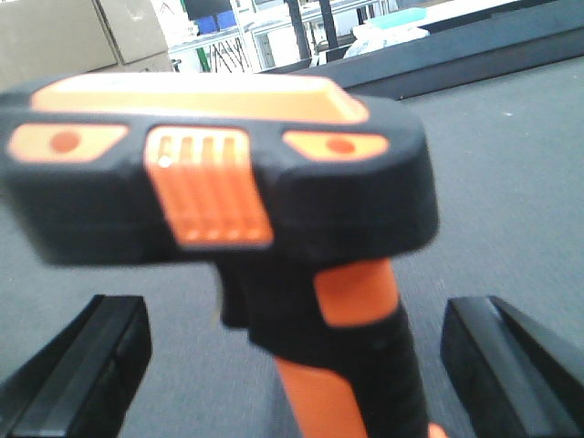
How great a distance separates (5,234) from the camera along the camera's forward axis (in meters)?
0.620

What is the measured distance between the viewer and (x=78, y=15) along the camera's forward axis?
2.330ft

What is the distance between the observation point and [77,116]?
0.100 meters

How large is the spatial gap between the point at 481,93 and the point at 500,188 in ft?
0.924

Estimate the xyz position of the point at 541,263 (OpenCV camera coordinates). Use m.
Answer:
(0.155, 0.034, 0.286)

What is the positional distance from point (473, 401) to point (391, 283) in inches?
1.61

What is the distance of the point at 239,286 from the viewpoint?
0.417 feet

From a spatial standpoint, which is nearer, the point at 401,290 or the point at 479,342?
the point at 479,342

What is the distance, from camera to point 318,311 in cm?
12.6

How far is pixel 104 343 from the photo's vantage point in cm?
9.4

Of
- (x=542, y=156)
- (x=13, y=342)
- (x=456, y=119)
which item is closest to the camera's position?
(x=13, y=342)

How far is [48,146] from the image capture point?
0.309 feet

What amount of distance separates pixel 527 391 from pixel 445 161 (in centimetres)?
39.8

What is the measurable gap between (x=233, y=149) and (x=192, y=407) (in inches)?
8.29

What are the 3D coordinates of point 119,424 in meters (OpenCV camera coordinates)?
(-0.037, 0.045, 0.096)

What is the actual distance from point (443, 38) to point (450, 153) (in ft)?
0.851

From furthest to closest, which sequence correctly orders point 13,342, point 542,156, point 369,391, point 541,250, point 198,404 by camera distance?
point 542,156 → point 13,342 → point 541,250 → point 198,404 → point 369,391

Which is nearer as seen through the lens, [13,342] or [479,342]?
[479,342]

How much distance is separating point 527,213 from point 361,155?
0.291 meters

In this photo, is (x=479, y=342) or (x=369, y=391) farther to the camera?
(x=369, y=391)

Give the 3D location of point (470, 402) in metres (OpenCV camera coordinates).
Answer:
(0.038, 0.042, 0.097)

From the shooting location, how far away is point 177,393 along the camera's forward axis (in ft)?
0.886

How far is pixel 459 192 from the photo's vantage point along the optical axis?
0.393 m
